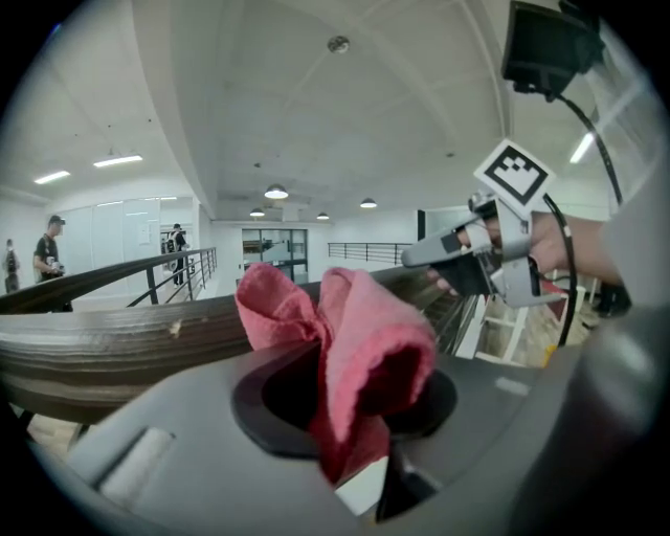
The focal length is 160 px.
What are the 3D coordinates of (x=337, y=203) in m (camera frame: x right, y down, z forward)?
(0.098, -2.942, 7.890)

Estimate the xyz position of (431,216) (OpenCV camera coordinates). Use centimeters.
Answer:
(375.8, -172.3, 547.9)

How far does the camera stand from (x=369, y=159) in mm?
4253

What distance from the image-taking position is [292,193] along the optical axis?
6426 millimetres

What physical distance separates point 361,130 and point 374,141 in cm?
54.8

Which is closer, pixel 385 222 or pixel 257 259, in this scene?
pixel 385 222

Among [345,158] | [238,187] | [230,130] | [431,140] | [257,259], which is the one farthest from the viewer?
[257,259]

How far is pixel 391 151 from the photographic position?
3716 mm

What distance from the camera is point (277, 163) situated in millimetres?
4176

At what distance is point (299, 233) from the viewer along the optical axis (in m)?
8.574

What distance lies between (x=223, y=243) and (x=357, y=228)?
6.057 m

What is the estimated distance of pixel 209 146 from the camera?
2.031 m

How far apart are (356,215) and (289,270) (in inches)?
178.90

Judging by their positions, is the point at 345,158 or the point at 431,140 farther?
the point at 345,158

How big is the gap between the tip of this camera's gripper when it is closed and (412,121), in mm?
4091

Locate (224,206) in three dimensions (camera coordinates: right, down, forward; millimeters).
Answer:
(-4722, -2273, 5684)

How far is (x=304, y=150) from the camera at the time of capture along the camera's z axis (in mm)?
3737

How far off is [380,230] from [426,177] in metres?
2.671

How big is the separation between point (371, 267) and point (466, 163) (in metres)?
5.125

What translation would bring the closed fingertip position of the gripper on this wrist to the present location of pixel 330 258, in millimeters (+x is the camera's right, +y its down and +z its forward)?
(-324, -179, 8987)

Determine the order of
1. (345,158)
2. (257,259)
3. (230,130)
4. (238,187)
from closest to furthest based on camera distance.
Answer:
(230,130) < (345,158) < (238,187) < (257,259)

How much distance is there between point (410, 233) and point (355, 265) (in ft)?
9.997

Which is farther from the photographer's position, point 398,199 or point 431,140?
point 398,199

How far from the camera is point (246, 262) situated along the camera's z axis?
683.0 centimetres

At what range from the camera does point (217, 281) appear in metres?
3.673

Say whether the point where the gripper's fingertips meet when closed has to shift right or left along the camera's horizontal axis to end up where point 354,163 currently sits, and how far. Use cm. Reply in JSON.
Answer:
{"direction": "right", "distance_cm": 58.4}
